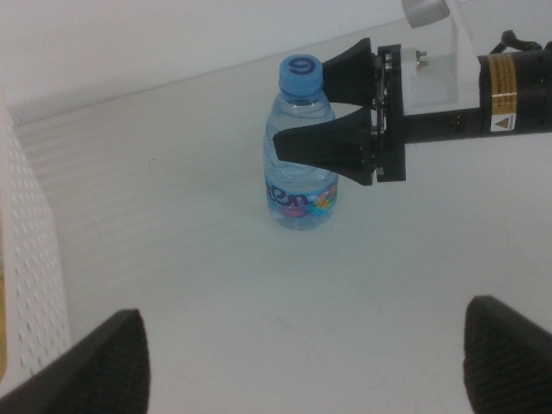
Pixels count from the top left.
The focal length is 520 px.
By my estimate, the point at (329, 84) is 395 mm from the camera.
By my estimate, the point at (352, 363) is 396 mm from the camera.
Of the point at (176, 165) and the point at (259, 351), the more remote from the camera is the point at (176, 165).
The estimated depth of the point at (404, 339) from the camera is 406 mm.
The point at (343, 92) lies at roughly 396 mm from the camera.
The estimated depth of the point at (389, 31) from the camera is 681 mm.
The direct distance between the point at (404, 339) and the point at (343, 92) works out to 198 mm.
